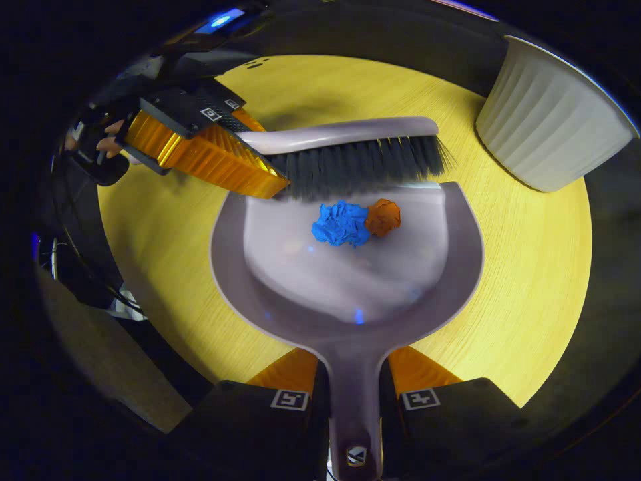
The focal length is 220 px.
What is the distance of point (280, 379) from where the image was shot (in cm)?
8.5

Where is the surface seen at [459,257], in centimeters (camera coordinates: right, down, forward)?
(11.1, 1.5, 14.5)

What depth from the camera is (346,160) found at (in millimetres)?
156

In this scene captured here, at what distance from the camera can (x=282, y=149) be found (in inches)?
5.55

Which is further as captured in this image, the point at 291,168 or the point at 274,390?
the point at 291,168

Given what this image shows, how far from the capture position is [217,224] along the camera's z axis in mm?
156

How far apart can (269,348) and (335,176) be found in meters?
0.182

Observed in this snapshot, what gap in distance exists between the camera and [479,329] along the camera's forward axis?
150 millimetres

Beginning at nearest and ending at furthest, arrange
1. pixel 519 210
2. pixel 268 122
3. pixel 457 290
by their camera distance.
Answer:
pixel 457 290
pixel 519 210
pixel 268 122

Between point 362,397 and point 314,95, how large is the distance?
0.431m

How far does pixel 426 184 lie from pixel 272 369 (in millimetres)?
204

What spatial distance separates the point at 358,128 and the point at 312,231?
102mm

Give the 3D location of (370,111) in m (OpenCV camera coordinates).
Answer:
(0.067, -0.220, 0.259)

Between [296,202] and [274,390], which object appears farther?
[296,202]

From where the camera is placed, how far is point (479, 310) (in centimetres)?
15.7

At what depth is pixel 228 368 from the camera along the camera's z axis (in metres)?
0.168

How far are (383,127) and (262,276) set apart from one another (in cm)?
16.4

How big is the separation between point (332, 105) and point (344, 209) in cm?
23.2

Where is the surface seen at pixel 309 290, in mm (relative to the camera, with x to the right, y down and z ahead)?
(-10, 46, 169)

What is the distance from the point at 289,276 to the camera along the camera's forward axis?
0.174 m

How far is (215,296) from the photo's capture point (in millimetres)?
195

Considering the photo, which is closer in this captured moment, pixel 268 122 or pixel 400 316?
pixel 400 316

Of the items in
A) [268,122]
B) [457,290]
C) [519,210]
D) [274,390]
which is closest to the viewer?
[274,390]
